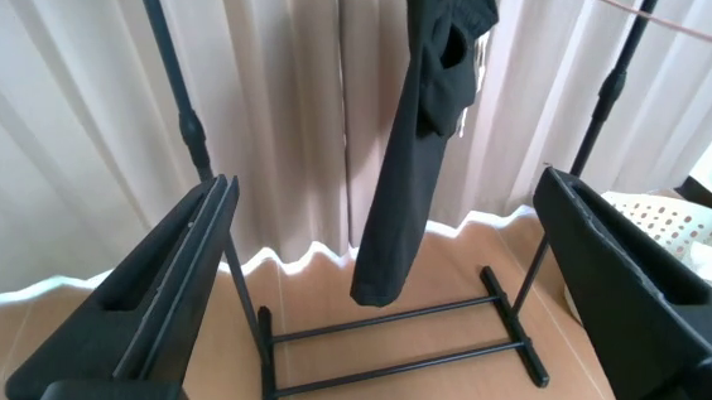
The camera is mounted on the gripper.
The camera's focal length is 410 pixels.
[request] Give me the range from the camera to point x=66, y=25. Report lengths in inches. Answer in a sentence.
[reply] Point x=66, y=25 lies at roughly 35.5 in from the camera.
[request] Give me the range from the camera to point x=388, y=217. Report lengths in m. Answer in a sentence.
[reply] Point x=388, y=217 has a depth from the camera of 0.543 m.
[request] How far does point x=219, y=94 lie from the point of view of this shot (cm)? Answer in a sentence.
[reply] Along the camera's viewing axis, point x=219, y=94 is 106.6 cm out.
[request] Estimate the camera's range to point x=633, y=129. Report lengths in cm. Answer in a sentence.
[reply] Point x=633, y=129 appears at a camera distance of 145.8 cm.
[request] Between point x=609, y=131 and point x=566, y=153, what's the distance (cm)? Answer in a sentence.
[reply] From point x=609, y=131 to point x=566, y=153 it is 15.6 cm.
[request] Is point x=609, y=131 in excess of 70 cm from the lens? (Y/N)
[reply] Y.
